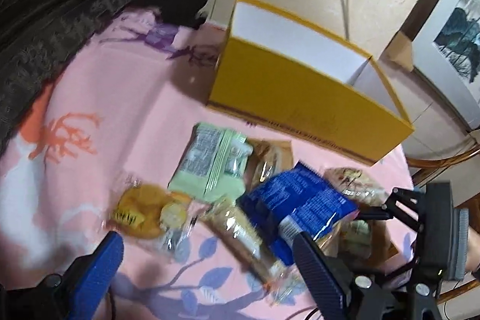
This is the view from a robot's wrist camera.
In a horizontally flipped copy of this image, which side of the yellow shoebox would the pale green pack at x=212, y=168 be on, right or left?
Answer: right
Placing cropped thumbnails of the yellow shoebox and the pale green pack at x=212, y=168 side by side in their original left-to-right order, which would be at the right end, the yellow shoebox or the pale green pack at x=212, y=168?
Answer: the yellow shoebox
